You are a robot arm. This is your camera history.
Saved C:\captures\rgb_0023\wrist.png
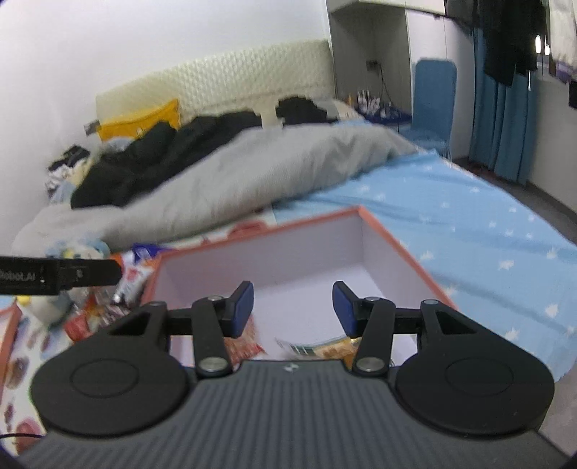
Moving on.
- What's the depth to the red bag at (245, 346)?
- Maybe 310 mm.
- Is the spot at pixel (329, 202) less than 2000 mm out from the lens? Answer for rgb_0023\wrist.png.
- Yes.
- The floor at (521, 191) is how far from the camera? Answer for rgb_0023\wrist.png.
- Its depth is about 1551 mm.
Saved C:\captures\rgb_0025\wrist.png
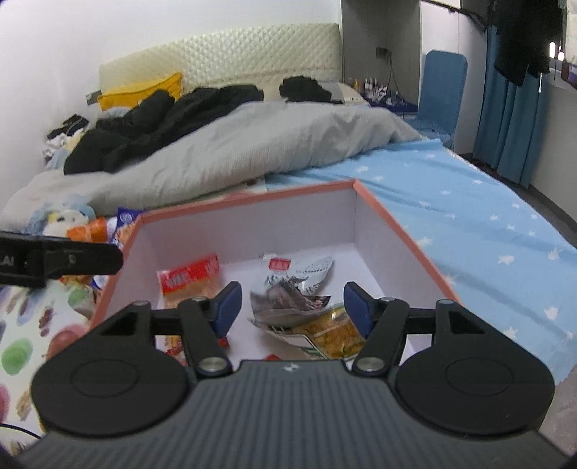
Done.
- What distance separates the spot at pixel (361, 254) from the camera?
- About 413 mm.
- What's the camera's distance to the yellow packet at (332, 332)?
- I'd say 273 mm.
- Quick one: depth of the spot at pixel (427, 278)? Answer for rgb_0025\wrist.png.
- About 233 mm from the camera.
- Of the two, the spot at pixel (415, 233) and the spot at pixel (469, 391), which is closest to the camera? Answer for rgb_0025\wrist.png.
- The closer one is the spot at pixel (469, 391).
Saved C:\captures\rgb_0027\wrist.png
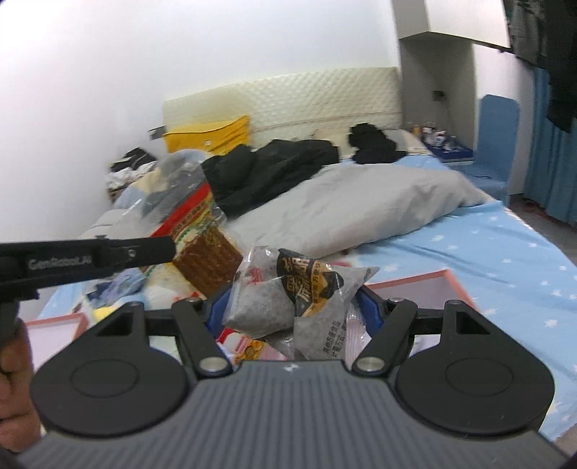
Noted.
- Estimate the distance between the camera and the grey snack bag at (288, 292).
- 123 mm or so.
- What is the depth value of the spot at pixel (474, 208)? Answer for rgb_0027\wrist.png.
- It's 761 mm away.
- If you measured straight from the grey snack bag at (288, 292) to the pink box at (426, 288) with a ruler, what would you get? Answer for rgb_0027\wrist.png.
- Roughly 414 mm.
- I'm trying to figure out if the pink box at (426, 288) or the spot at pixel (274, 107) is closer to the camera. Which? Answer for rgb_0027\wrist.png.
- That's the pink box at (426, 288).
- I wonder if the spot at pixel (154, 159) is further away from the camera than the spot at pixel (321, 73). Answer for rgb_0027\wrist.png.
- Yes.
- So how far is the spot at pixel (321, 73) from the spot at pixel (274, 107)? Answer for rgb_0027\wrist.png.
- They're about 423 mm apart.
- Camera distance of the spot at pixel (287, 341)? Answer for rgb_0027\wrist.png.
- About 114 mm.
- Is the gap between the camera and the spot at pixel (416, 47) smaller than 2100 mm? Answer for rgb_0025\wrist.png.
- Yes.
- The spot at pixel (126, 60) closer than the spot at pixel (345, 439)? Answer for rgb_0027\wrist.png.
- No.
